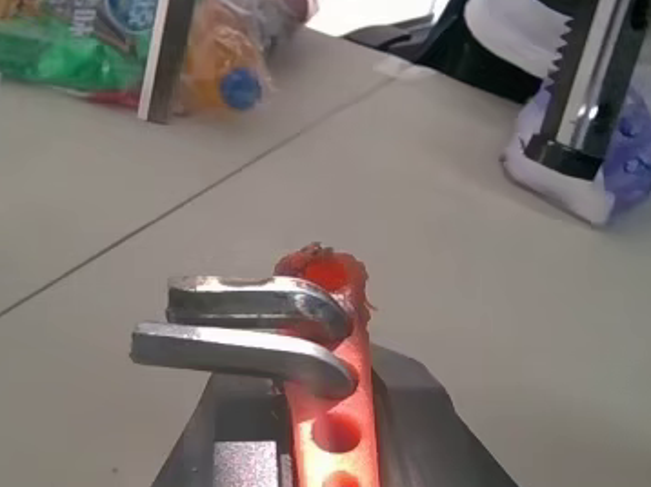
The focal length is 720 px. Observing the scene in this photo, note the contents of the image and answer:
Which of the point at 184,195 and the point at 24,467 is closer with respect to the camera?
the point at 24,467

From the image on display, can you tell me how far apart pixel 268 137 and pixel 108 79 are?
11.9cm

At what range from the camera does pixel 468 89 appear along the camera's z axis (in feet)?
2.44

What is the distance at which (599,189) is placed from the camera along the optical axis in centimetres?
52.7

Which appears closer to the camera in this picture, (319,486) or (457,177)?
(319,486)

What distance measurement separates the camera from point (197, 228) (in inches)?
15.81

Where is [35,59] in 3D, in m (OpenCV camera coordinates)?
(-0.202, -0.129, 0.490)

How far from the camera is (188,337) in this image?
2.43 inches

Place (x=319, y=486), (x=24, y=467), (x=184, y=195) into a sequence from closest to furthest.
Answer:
1. (x=319, y=486)
2. (x=24, y=467)
3. (x=184, y=195)

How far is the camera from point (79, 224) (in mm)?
376

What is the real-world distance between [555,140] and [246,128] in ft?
1.35

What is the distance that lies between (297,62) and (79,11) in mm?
230

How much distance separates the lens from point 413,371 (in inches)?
3.15

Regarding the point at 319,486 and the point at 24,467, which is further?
the point at 24,467

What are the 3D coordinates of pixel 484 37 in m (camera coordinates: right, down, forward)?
(0.150, -0.197, 0.729)

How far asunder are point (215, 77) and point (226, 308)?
462 mm

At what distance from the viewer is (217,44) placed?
20.53 inches

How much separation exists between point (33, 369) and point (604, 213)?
15.92 inches

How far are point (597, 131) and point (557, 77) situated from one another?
0.51 inches

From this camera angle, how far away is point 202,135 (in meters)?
0.50

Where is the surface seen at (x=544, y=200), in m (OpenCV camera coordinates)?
(0.159, -0.030, 0.552)

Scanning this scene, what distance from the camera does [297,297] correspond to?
0.07 meters

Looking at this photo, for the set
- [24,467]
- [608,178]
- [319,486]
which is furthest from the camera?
[608,178]
